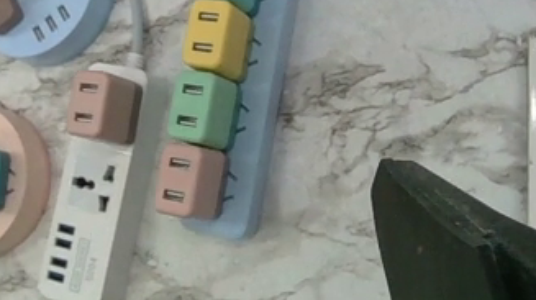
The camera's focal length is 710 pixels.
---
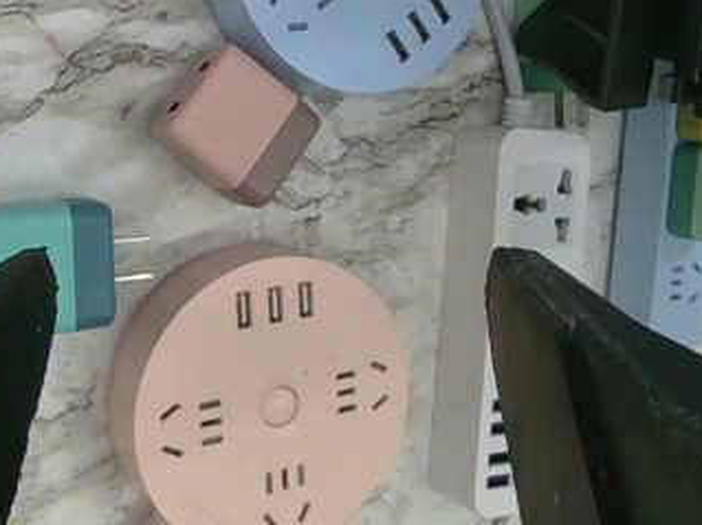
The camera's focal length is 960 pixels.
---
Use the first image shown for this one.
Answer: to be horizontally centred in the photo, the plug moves right.
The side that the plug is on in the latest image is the left.
